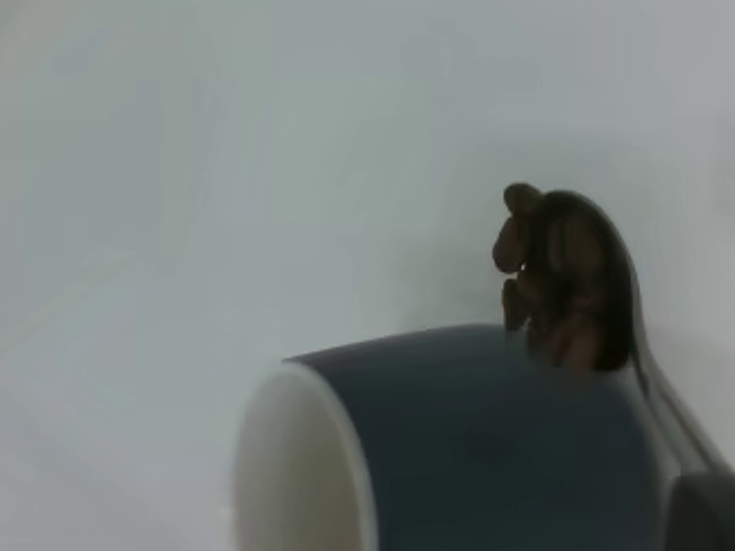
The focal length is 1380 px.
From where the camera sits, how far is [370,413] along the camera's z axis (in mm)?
325

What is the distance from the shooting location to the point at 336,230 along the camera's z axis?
0.504 m

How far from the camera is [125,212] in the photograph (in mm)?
689

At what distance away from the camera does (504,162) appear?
1.364 feet

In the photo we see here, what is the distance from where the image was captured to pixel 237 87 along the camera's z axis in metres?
0.574

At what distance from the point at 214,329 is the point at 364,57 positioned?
6.59 inches

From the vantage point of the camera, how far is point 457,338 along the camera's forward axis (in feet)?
1.185

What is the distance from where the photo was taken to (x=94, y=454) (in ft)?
2.423

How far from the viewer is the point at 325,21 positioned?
50.7 cm

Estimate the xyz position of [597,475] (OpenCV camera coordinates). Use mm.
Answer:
(56, 48, 346)

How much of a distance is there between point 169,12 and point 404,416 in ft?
1.178

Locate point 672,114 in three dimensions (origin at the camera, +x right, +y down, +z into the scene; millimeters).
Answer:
(77, -41, 355)

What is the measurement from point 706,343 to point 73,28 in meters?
0.496

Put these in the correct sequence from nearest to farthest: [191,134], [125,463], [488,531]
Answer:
[488,531], [191,134], [125,463]

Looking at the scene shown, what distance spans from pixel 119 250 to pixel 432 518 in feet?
1.348

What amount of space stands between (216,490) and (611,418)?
0.283 m

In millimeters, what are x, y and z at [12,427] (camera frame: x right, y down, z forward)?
(-226, 97, 874)

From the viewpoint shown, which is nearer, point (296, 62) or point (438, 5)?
point (438, 5)

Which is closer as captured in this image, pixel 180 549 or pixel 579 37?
pixel 579 37

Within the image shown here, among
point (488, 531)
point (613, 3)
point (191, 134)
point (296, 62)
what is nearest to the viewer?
point (488, 531)

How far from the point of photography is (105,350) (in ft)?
2.363

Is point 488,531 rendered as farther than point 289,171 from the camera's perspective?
No

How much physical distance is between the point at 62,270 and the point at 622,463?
49.2 cm
